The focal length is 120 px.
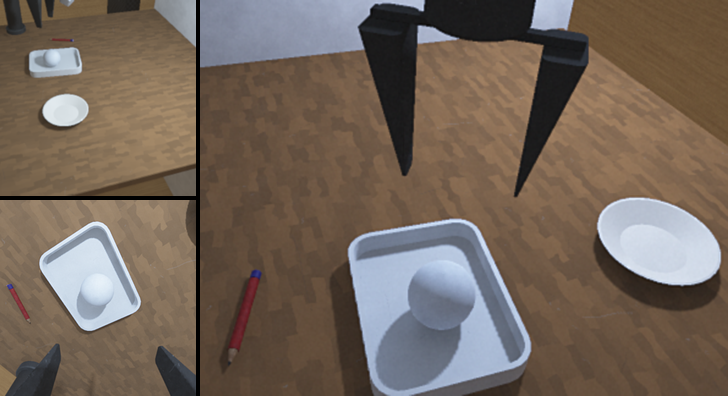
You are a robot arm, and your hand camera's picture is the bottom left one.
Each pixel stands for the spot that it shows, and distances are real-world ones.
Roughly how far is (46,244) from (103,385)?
441 mm

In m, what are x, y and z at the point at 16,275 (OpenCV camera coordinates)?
(-0.185, -0.052, 0.269)

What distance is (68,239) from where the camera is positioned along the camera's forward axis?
22.0 cm

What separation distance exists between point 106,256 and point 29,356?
357 mm

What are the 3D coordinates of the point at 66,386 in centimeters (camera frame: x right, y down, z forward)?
(-10.5, 29.8, 40.8)

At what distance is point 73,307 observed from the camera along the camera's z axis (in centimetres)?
29.2

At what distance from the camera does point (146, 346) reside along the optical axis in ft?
1.124

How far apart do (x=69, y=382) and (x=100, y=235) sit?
44.1 cm

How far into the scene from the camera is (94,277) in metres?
0.220

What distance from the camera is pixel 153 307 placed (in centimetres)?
29.9

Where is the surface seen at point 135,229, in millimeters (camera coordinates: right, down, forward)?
(71, -131, 238)

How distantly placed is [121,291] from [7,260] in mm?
258

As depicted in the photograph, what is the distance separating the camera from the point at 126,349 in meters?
0.347

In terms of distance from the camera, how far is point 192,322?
314 mm

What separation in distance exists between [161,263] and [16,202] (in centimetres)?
30.3

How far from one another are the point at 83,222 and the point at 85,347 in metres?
0.303

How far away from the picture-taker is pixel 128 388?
40.8 cm

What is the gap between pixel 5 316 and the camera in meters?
0.308
